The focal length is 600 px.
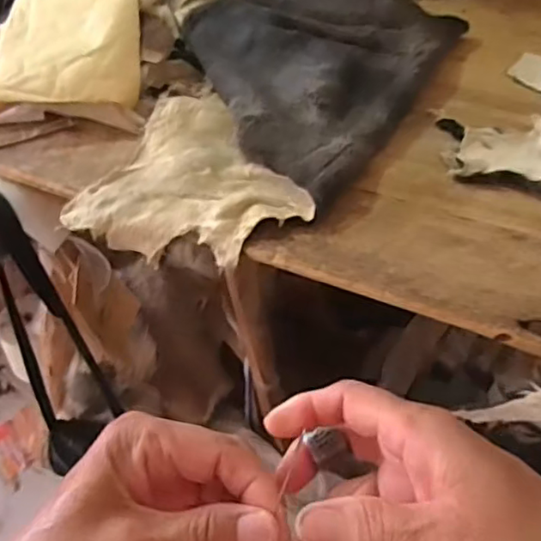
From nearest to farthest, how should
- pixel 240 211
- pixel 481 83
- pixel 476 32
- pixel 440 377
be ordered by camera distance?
pixel 240 211 < pixel 481 83 < pixel 476 32 < pixel 440 377

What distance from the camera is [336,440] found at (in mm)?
276

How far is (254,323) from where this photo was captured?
3.320 feet

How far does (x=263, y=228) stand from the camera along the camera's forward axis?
621 mm

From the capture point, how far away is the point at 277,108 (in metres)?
0.702

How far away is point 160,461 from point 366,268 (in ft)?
1.261

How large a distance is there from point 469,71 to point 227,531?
2.578 ft

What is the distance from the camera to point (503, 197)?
0.655 metres

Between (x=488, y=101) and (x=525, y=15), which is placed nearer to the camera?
(x=488, y=101)

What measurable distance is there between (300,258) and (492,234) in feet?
0.668

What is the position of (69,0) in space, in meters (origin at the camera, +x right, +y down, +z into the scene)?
(-0.279, -0.375, 0.820)

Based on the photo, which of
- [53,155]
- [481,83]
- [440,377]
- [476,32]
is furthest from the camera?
[440,377]

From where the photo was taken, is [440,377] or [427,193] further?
[440,377]

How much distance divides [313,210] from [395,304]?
5.18 inches

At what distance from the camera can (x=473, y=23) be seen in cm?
93.1

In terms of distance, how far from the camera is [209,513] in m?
0.229

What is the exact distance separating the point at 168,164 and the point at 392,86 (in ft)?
0.981

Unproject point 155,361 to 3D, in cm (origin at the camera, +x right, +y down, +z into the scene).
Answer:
(-20.7, 16.5, 109.2)

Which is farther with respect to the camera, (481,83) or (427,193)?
(481,83)

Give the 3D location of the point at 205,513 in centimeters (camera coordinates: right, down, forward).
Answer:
(-2.4, 9.1, 22.9)

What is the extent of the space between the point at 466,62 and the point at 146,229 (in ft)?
1.767

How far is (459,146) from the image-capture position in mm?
720

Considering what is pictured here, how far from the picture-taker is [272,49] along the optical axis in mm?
778
